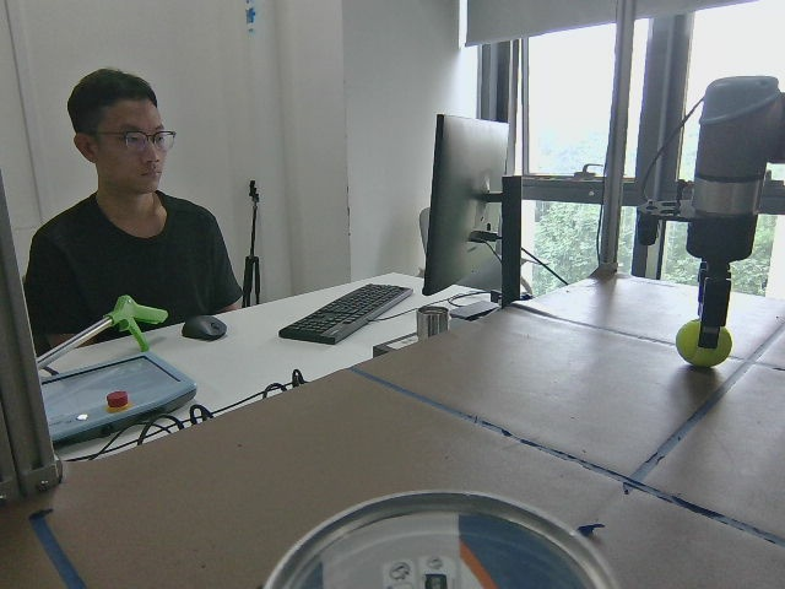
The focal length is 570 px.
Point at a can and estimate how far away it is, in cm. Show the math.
Pixel: (423, 539)
Endpoints: (299, 539), (586, 539)
Size in the image = 586 - 299 = 287 px
True size ≈ 22.7 cm
Distance from the camera = focal length · true size / size in the image = 570 · 22.7 / 287 = 45.1 cm
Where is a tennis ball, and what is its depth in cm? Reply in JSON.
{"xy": [702, 358], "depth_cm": 76.1}
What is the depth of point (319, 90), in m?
2.30
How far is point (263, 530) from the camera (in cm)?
46.7
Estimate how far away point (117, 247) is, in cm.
128.4
